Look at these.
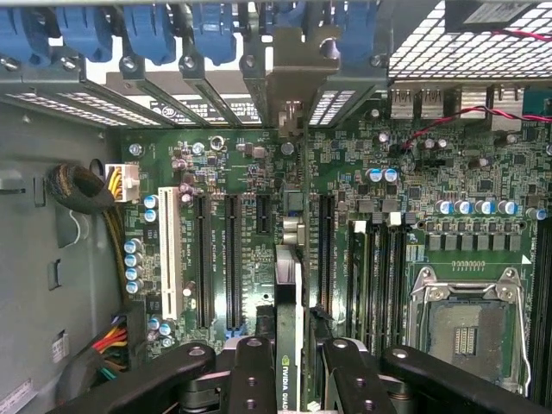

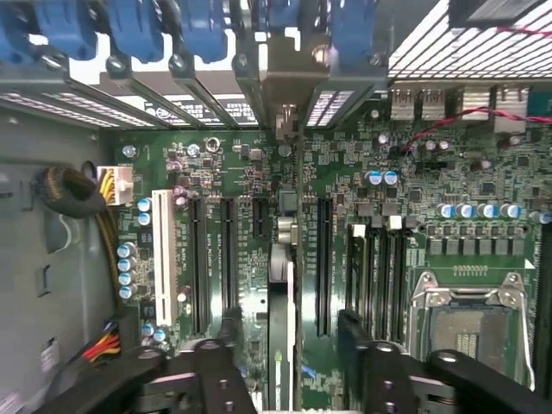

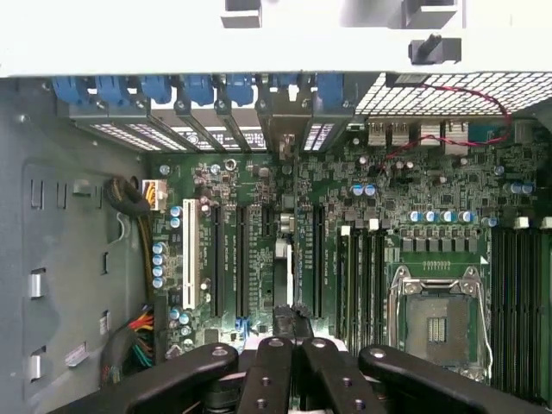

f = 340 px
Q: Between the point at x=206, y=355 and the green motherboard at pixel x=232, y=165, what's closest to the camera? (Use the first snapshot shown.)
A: The point at x=206, y=355 is in front.
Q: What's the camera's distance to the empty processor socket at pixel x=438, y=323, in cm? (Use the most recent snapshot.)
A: Close to 27.1 cm.
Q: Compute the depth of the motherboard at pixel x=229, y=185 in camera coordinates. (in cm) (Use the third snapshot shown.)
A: The motherboard at pixel x=229, y=185 sits about 27.7 cm away.
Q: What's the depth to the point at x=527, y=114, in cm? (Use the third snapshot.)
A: 22.8 cm.
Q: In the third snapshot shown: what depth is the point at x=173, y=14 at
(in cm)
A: Around 29.7 cm.
